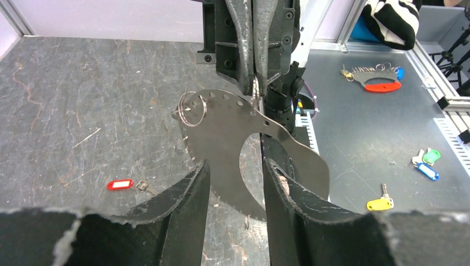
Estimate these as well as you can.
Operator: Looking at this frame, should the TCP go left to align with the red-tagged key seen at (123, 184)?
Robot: yes
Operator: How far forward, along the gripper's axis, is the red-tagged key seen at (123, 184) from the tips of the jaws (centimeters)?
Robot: 14.1 cm
